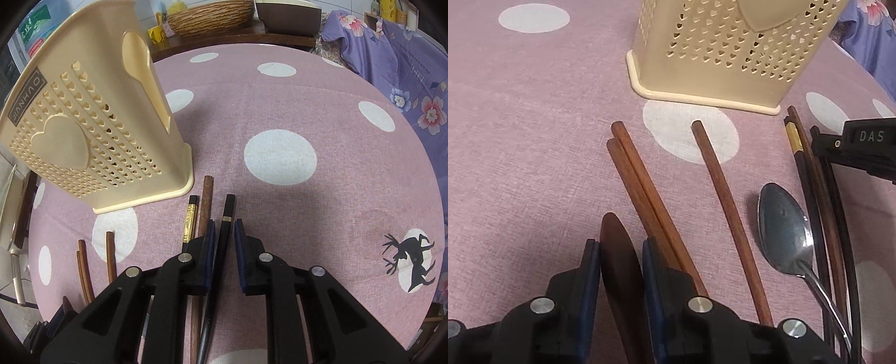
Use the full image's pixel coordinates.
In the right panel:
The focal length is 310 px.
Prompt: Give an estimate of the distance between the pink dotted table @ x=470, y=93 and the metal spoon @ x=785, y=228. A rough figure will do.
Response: around 8 in

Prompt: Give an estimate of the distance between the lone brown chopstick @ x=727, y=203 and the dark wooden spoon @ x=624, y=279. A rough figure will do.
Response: around 3 in

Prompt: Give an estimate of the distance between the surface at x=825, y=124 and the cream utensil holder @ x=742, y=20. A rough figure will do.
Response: around 6 in

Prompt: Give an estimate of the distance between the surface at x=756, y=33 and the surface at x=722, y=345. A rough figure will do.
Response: around 7 in

